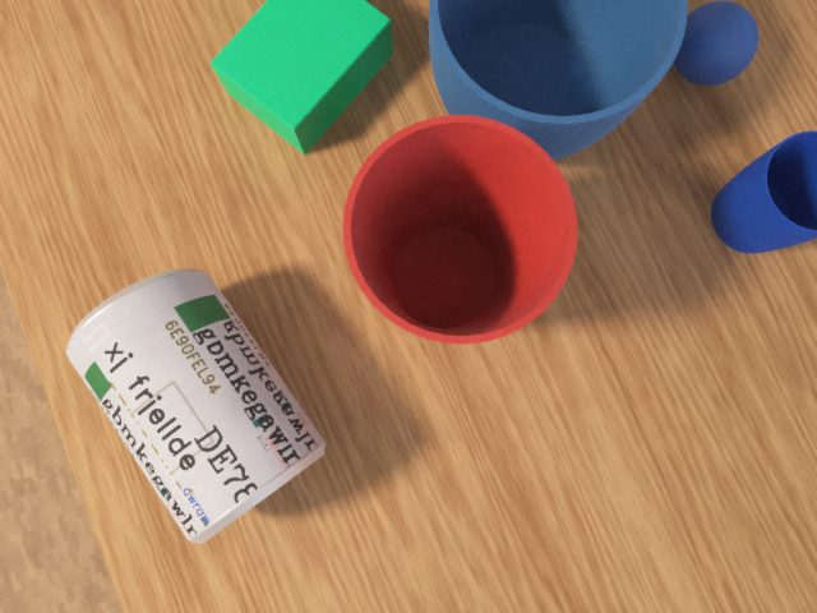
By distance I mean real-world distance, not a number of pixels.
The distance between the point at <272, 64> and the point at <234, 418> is 18.1cm.
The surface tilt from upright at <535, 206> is 7°.
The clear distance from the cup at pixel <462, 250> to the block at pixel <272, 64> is 6.9cm.
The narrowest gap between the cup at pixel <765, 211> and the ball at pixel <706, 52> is 4.8cm.
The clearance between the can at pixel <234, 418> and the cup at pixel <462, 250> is 6.2cm.
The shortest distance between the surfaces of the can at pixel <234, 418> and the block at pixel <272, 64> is 8.4cm.
